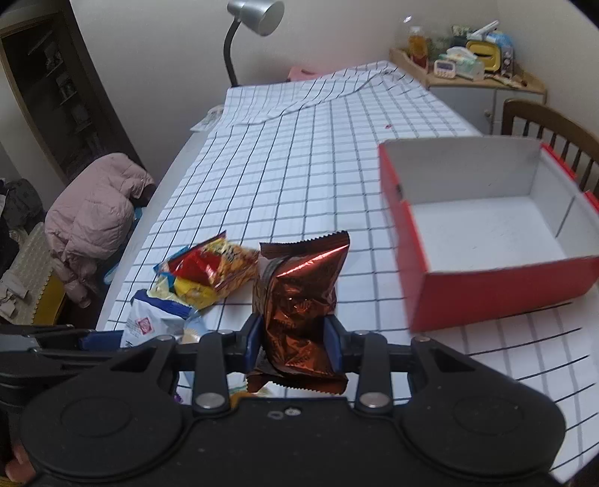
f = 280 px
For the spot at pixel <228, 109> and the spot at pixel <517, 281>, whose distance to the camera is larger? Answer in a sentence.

Ranking the spot at pixel <228, 109> and the spot at pixel <517, 281> by depth, the farther comes out as the spot at pixel <228, 109>.

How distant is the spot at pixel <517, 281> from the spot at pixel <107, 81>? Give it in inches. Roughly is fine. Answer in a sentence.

The spot at pixel <107, 81> and the spot at pixel <517, 281> are 60 in apart.

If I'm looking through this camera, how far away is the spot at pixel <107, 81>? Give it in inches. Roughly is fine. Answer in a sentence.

Seen from the camera, the spot at pixel <107, 81> lies at a depth of 35 in.

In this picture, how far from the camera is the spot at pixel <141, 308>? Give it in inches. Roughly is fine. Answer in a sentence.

Along the camera's viewing axis, the spot at pixel <141, 308> is 7 in out.

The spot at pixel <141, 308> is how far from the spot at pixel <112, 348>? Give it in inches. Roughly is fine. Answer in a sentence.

From the spot at pixel <112, 348> to the spot at pixel <141, 308> it is 2 in.

